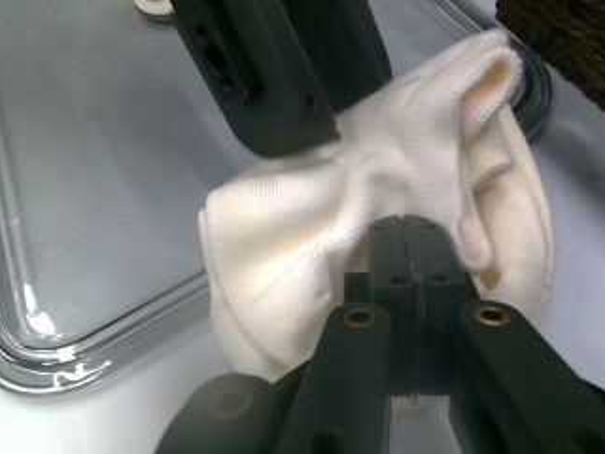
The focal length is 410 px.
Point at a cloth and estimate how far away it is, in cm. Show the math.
Position in the image: (430, 157)
Edge pixels: (203, 245), (535, 171)
Apparent span = sqrt((535 - 203)^2 + (245 - 171)^2) = 340 px
Physical span ≈ 7.7 cm
Distance from the camera = focal length * physical span / apparent span = 410 * 7.7 / 340 = 9.3 cm
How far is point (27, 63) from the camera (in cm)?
17.7
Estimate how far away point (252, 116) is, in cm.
9.5
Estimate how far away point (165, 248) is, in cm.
13.0
